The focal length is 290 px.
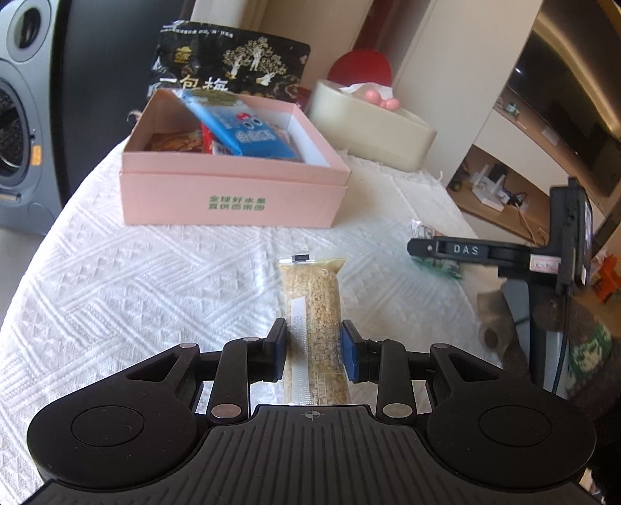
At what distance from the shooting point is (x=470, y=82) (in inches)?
33.57

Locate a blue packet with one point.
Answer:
(241, 132)

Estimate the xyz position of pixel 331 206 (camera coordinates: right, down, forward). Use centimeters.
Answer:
(1.9, -4.7, 27.4)

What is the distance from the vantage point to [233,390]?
0.069 meters

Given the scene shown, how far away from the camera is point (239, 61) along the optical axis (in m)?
0.356

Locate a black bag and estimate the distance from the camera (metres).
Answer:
(229, 62), 0.354 metres

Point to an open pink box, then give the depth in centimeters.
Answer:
(233,198), 23.1 centimeters

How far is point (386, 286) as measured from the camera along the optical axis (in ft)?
0.866

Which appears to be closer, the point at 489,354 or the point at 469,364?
the point at 469,364

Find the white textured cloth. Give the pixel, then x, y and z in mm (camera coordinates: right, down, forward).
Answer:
(117, 280), at (-139, 17, 174)

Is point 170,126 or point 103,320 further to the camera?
point 170,126

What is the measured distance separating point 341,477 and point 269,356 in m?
0.059

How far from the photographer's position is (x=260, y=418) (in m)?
0.059

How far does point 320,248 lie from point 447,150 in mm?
1074

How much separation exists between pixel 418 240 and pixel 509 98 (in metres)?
1.321

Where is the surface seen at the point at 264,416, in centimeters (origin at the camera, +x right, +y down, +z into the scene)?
(-1.1, 3.7, 6.0)

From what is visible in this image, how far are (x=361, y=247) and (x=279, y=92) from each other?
0.925 feet

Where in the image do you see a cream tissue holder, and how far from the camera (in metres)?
[369,128], 0.440 metres

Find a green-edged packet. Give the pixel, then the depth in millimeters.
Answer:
(446, 268), 307 millimeters

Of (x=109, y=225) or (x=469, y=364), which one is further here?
(x=109, y=225)

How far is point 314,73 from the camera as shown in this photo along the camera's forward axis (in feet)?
2.430

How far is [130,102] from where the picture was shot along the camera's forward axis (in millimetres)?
474

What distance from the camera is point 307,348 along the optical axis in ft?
0.426
